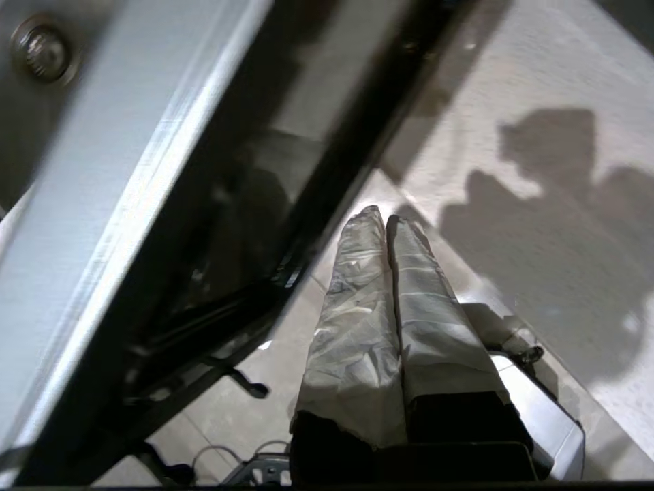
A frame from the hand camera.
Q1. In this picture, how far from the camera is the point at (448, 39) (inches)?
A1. 13.6 inches

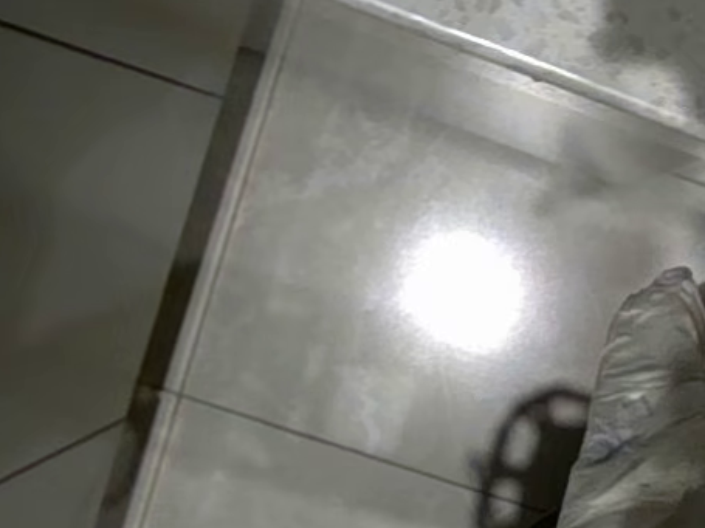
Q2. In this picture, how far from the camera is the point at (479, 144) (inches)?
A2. 39.5 inches

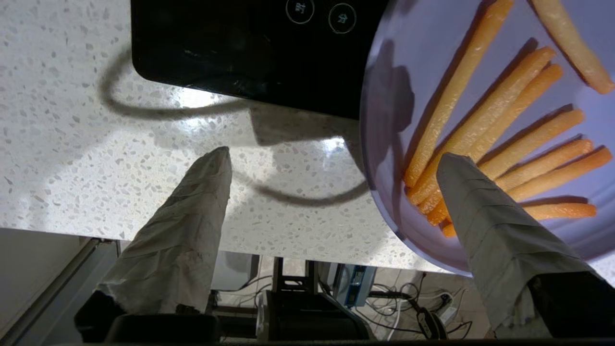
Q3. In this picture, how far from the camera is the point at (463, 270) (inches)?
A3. 6.6 inches

